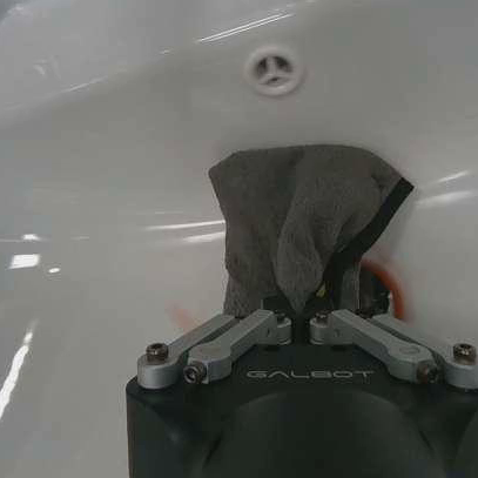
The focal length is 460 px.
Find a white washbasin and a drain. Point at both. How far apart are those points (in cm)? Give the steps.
White washbasin: pixel (477, 49), depth ~ 20.1 cm
Drain: pixel (273, 72), depth ~ 21.9 cm
Offset across the image ~ 9.0 cm
Depth offset = 21.9 - 20.1 = 1.8 cm
Distance = sqrt(offset across the image**2 + depth offset**2) = sqrt(9.0**2 + 1.8**2) = 9.2 cm
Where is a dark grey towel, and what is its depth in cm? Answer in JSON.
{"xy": [307, 208], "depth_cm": 19.8}
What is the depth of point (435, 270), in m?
0.238
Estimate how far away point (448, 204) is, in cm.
24.2
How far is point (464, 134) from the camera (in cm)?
22.7
